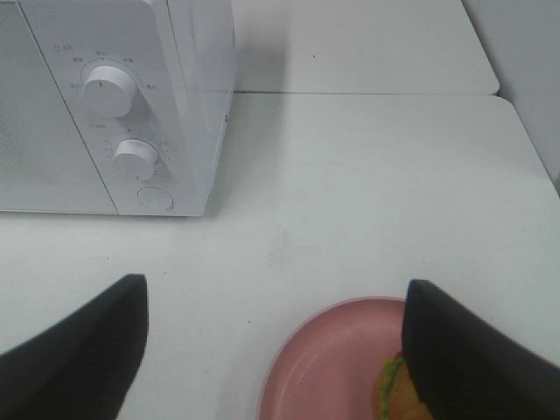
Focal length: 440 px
Operator: Compute the depth of the pink plate seen at 326,372 in camera coordinates. Report lengths in inches.
Robot: 14.6 inches
Operator: Compute the depth of pixel 389,86 in camera coordinates. Report lengths in inches.
Robot: 25.1 inches
Operator: Compute the depth of the burger seen at 392,399 in camera coordinates. Report lengths in inches.
Robot: 11.7 inches
Operator: Compute the depth of pixel 233,213 in camera coordinates. Report lengths in inches.
Robot: 19.3 inches
